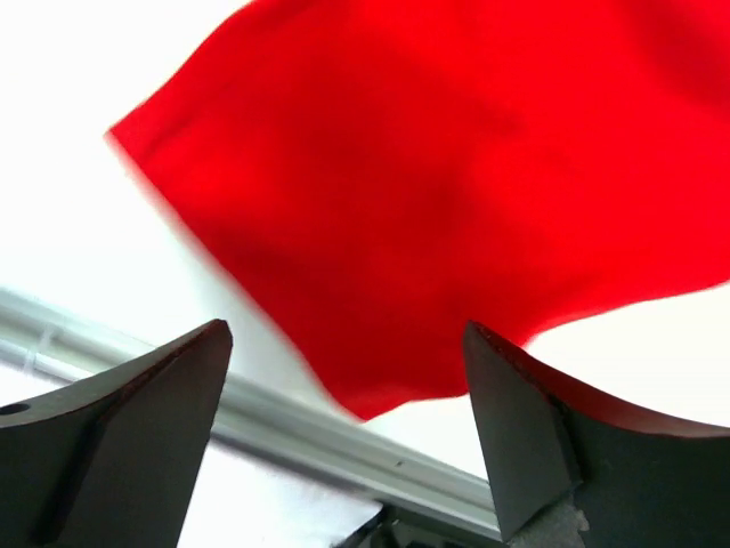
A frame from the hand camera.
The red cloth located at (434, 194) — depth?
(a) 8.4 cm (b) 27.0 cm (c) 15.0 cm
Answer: c
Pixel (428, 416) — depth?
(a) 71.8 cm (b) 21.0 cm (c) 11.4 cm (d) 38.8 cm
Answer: b
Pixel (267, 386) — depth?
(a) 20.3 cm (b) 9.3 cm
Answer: a
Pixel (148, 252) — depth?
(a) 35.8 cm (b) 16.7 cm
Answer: b
